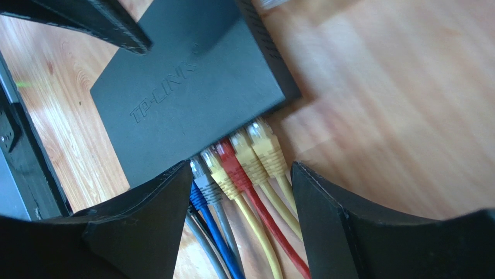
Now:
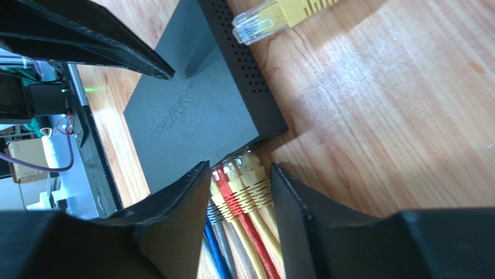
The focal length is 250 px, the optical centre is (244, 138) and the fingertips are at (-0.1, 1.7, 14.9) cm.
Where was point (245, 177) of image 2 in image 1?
[258, 147]
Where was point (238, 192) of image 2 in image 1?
[248, 164]
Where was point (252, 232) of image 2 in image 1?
[260, 206]
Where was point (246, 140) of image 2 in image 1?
[267, 105]
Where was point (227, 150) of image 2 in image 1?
[241, 118]
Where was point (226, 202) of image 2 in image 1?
[230, 177]
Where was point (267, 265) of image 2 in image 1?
[277, 237]
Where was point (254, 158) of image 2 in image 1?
[267, 127]
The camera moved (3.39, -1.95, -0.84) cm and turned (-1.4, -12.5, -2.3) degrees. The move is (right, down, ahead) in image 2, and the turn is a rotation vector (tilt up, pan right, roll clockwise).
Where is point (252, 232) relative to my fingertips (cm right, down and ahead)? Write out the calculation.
In image 1: (260, 206)
Lens distortion: small
Without the rotation = (260, 206) rotated by (1.4, 12.5, 2.3) degrees = (313, 204)
Parallax in x = 313 - 252 = 61 px
Pixels from centre = 313 - 244 = 69 px
Depth = (focal length * move right - pixels from centre * move ahead) / parallax = (250 * 3.39 - 69 * (-0.84)) / 61 = (847.5 - (-57.96)) / 61 = 905.46 / 61 = 14.8 cm
Right of the camera = (x - centre x) * depth / focal length = (252 - 244) * 14.8 / 250 = 0.5 cm
Down from the camera = (y - centre y) * depth / focal length = (232 - 138) * 14.8 / 250 = 5.6 cm
From the fingertips = (right, down, depth) - fingertips = (0.5, 5.6, 14.8) - (-0.1, 1.7, 14.9) = (0.6, 3.9, -0.1) cm
Would closing now pinch that exact spot? no
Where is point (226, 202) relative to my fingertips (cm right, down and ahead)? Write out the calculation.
In image 1: (230, 177)
Lens distortion: small
Without the rotation = (230, 177) rotated by (1.4, 12.5, 2.3) degrees = (283, 172)
Parallax in x = 283 - 226 = 57 px
Pixels from centre = 283 - 244 = 39 px
Depth = (focal length * move right - pixels from centre * move ahead) / parallax = (250 * 3.39 - 39 * (-0.84)) / 57 = (847.5 - (-32.76)) / 57 = 880.26 / 57 = 15.4 cm
Right of the camera = (x - centre x) * depth / focal length = (226 - 244) * 15.4 / 250 = -1.1 cm
Down from the camera = (y - centre y) * depth / focal length = (202 - 138) * 15.4 / 250 = 3.9 cm
From the fingertips = (right, down, depth) - fingertips = (-1.1, 3.9, 15.4) - (-0.1, 1.7, 14.9) = (-1.0, 2.2, 0.5) cm
Would closing now pinch that exact spot? no
